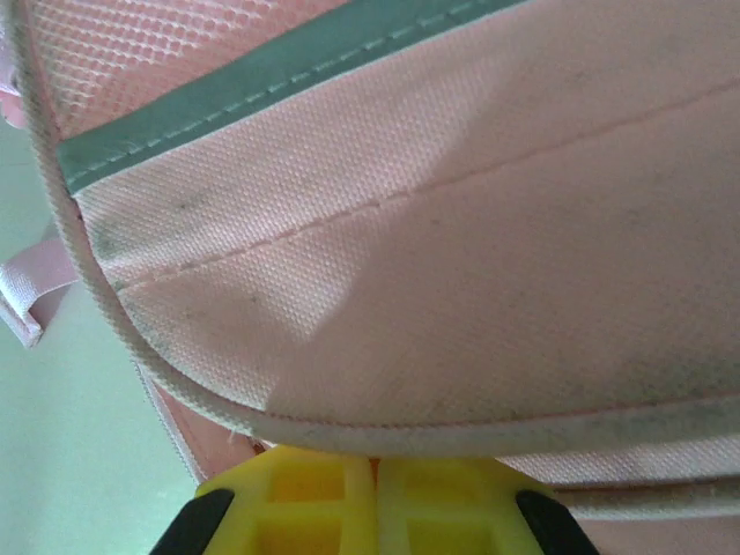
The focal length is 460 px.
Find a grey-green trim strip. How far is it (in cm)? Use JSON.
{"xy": [363, 31], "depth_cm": 8.0}
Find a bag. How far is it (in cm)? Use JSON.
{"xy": [368, 226], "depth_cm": 8.0}
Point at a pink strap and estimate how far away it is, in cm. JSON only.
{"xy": [42, 268], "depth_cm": 20.6}
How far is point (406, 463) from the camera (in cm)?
7.1
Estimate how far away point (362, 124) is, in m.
0.08
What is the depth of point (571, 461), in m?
0.08
